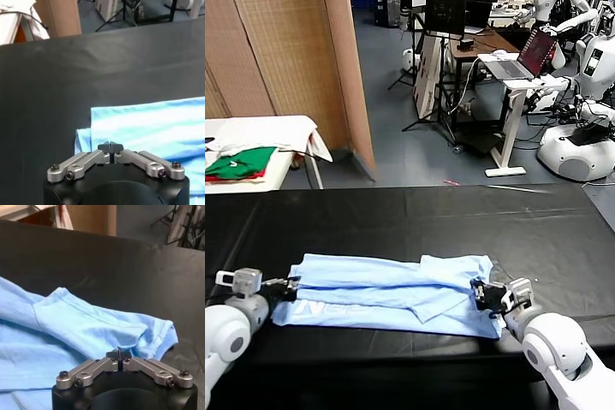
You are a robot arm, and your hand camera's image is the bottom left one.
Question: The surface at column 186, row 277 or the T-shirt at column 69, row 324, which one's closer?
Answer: the T-shirt at column 69, row 324

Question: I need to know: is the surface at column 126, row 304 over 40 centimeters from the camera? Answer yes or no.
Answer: no

